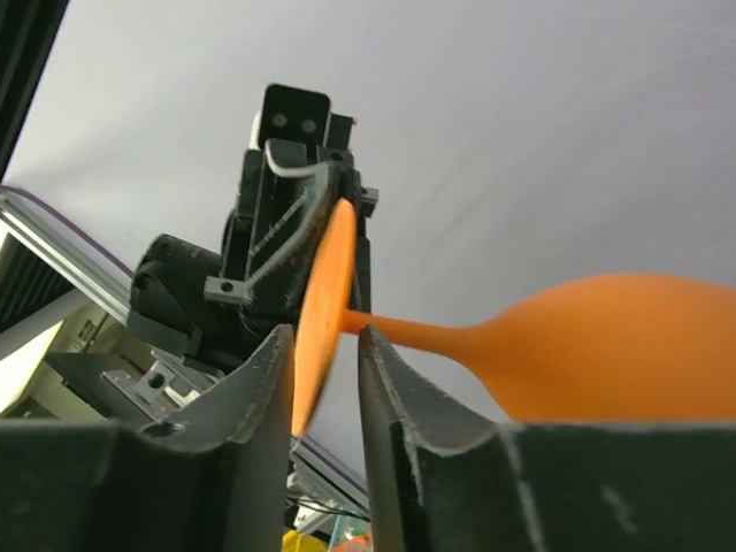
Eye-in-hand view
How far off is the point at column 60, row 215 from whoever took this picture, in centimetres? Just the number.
67.3
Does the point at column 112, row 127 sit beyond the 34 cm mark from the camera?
yes
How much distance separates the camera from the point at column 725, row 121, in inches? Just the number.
19.1
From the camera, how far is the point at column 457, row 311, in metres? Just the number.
0.615
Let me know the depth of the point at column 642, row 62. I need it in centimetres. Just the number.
47.7
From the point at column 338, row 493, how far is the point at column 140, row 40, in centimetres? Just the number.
67.1
